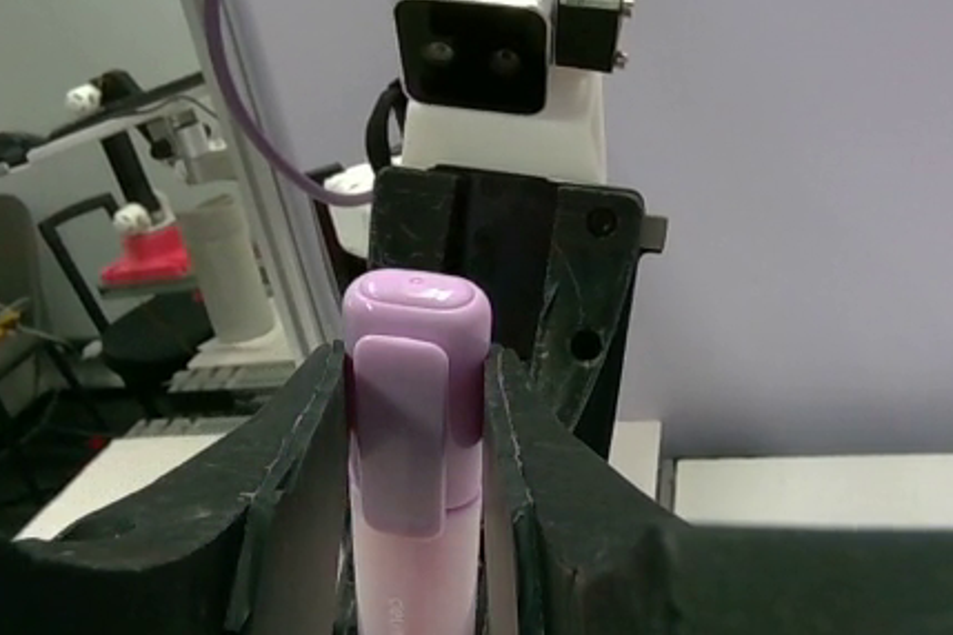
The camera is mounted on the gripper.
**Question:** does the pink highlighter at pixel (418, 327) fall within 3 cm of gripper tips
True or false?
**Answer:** True

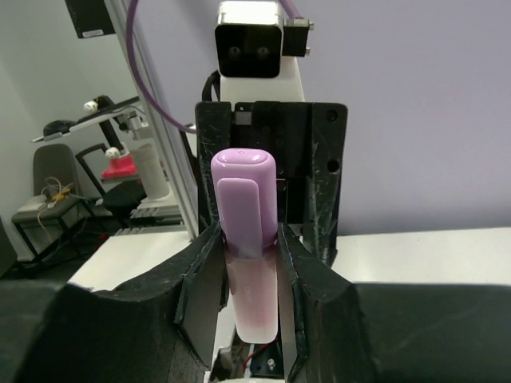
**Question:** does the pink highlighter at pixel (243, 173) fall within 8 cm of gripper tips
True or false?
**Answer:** True

